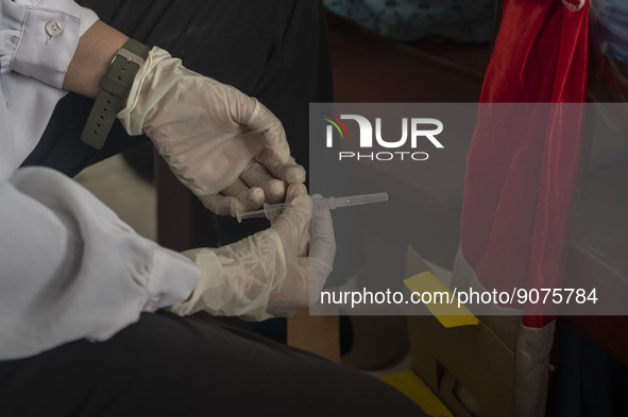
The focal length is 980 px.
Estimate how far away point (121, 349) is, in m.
0.732
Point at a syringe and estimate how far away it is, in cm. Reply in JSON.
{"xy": [316, 205], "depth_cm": 80.8}
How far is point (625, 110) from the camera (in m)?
0.717
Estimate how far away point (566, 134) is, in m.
0.720
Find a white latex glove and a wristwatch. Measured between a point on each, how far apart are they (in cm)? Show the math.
White latex glove: pixel (209, 136), depth ≈ 83.4 cm
Wristwatch: pixel (113, 92), depth ≈ 80.4 cm
Gap in the image plane ≈ 8.4 cm
Depth gap = 83.4 − 80.4 = 3.0 cm
Straight-line distance = √(gap in the image plane² + depth gap²) = √(8.4² + 3.0²) = 8.9 cm
